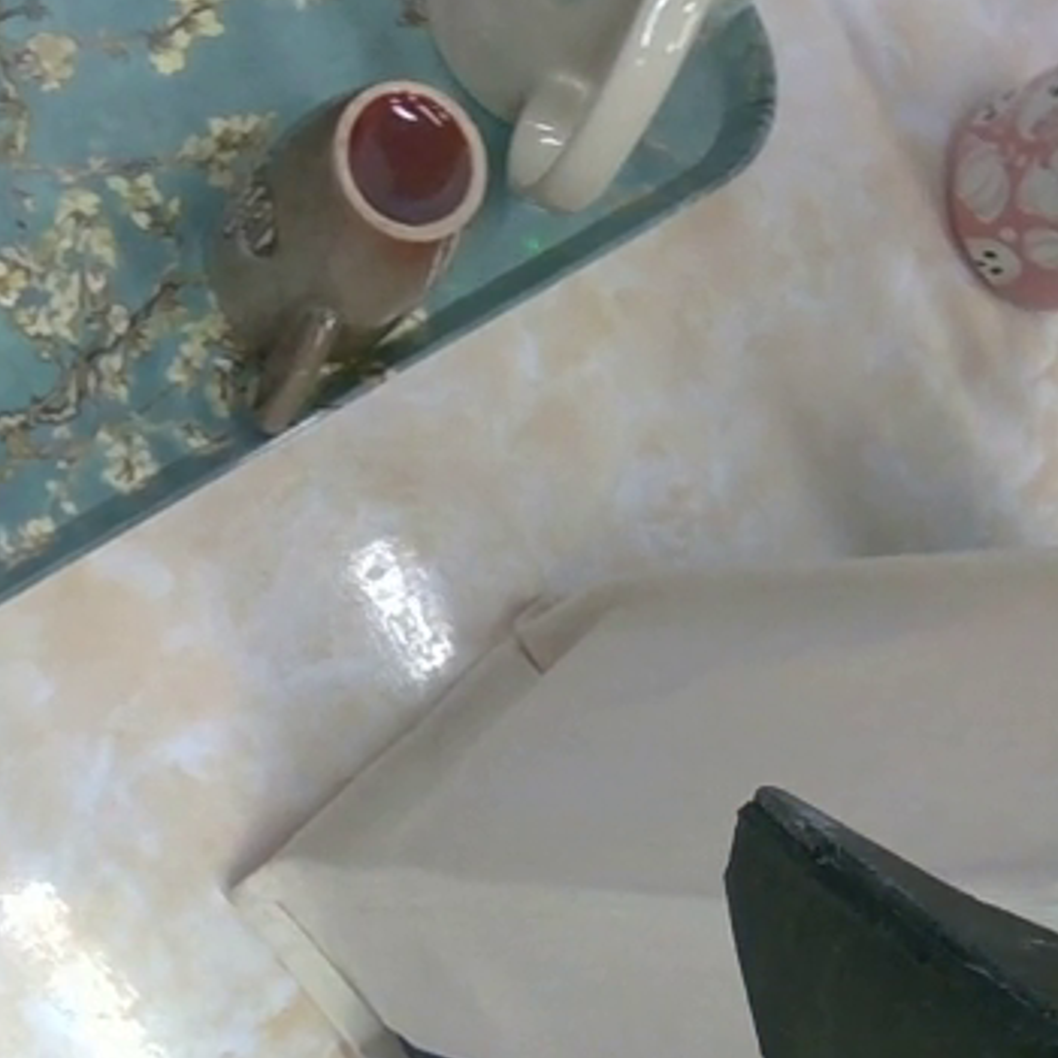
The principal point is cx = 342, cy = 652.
Query: Locate the small cup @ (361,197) in 3D relative to the camera. Output x, y, z in millimeters, where the axes are x right, y down, z forward.
Result: (5, -114, 327)
Query: Camera-frame coordinates of the mug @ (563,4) (x right, y down, z forward), in millimeters?
Result: (64, -188, 377)
